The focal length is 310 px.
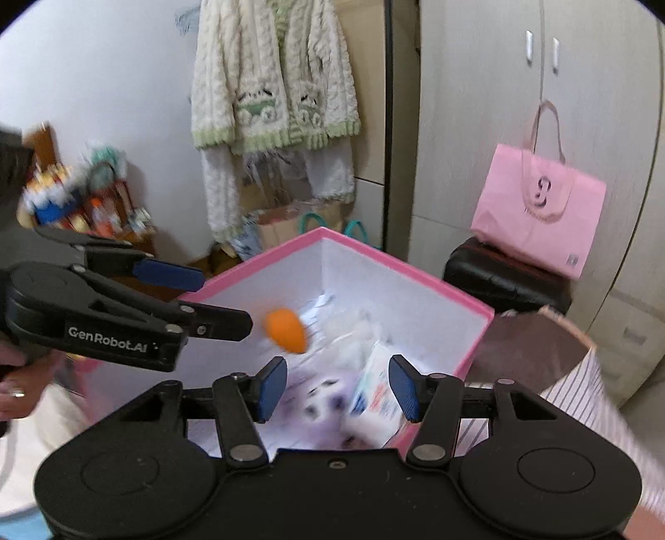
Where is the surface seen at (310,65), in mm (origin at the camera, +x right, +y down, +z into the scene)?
(-85, -739, 799)

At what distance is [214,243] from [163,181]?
1.504ft

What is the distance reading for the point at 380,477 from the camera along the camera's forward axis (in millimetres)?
50

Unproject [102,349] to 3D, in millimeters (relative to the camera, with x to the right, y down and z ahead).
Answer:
(-92, 22, 95)

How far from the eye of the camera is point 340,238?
32.2cm

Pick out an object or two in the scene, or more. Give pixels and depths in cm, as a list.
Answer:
- blurred purple plush (316, 399): 24.8 cm
- orange toy (287, 330): 32.1 cm

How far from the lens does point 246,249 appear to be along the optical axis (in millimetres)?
1291

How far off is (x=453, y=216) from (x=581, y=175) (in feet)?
1.41

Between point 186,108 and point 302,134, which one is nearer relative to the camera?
point 302,134

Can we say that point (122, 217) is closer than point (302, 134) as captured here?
No

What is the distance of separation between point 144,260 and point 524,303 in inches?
29.47

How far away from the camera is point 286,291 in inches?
13.40

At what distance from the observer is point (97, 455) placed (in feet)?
0.14

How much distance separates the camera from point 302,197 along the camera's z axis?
4.567 ft

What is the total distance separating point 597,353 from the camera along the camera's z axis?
0.76 meters

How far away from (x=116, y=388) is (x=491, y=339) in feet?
1.43

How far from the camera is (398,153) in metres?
1.02

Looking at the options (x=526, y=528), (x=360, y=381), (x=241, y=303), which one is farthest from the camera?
(x=241, y=303)
